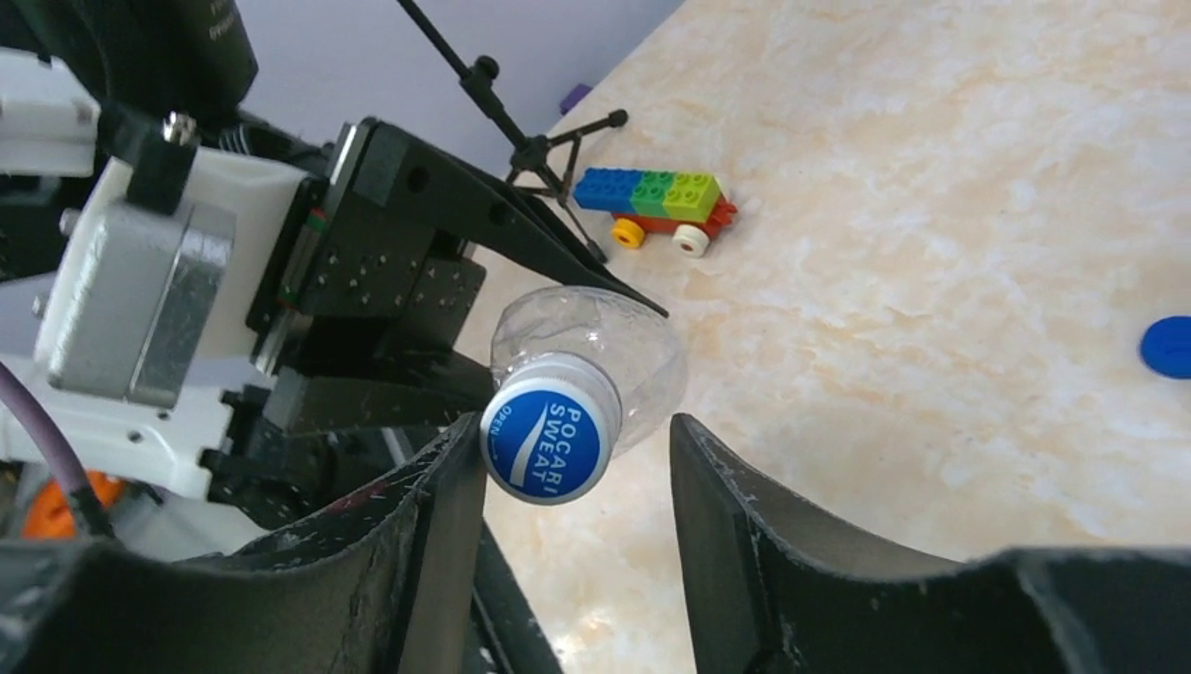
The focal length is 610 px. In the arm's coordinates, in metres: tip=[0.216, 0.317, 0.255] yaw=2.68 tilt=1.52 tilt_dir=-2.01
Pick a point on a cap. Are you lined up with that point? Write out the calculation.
Cap: pixel (552, 414)
Going straight down, the gripper lands at: (579, 424)
Gap right in the image ≈ 0.004 m
Gap up in the image ≈ -0.009 m
Image right, in the arm's axes = (cos(yaw), sin(yaw)) = (cos(2.68), sin(2.68)) = (-0.895, 0.445)
Image up, in the arm's axes = (-sin(yaw), cos(yaw)) = (-0.445, -0.895)
Move = gap right × image right + gap up × image up = 0.004 × (-0.895, 0.445) + (-0.009) × (-0.445, -0.895) = (0.000, 0.010) m
New position = tip + move = (0.216, 0.317) + (0.000, 0.010) = (0.216, 0.327) m
Distance to move = √(0.000² + 0.010²) = 0.010 m
Lined up (within 0.02 m)? 0.010 < 0.02, so yes
